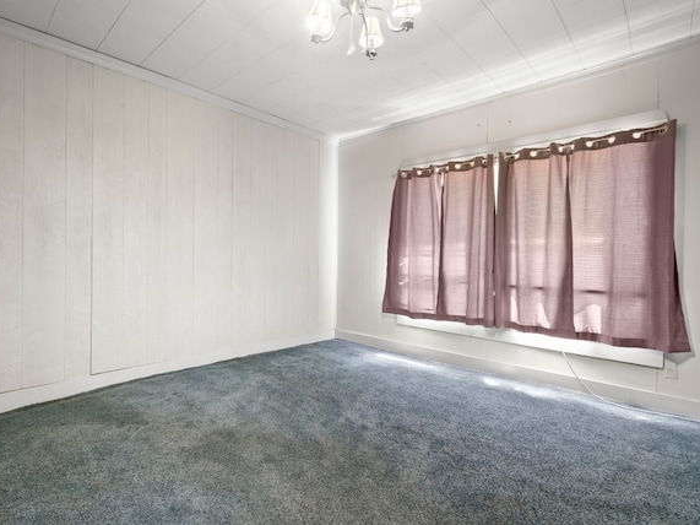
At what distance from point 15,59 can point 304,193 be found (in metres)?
2.56

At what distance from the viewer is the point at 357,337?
429 cm

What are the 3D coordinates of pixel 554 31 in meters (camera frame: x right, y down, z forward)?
(1.32, -1.49, 2.36)

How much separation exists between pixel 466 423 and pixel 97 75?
3.52m

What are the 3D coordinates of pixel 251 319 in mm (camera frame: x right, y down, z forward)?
(-1006, 581, 3640)

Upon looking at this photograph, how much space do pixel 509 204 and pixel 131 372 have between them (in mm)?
3389

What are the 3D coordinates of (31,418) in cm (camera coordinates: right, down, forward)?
(-192, 94, 210)

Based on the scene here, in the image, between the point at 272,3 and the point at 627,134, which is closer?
the point at 272,3

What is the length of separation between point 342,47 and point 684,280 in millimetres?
2768

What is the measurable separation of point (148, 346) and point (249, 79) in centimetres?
237

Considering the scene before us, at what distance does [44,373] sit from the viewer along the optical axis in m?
2.38

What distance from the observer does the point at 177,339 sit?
3073 mm

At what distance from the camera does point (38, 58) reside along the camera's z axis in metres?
2.34

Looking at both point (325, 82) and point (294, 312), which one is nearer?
point (325, 82)

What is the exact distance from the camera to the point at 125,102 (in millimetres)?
2737

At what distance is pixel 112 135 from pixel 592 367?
4032 mm

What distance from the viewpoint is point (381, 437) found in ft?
6.57

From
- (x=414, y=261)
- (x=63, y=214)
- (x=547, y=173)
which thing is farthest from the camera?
(x=414, y=261)

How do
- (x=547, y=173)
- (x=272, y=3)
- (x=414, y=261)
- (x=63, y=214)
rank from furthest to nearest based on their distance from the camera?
(x=414, y=261), (x=547, y=173), (x=63, y=214), (x=272, y=3)

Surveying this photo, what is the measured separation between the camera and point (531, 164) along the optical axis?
300cm

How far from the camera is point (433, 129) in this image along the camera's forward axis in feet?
12.1

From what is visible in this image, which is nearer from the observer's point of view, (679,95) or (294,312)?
(679,95)

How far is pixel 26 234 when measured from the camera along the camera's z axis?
7.53 feet
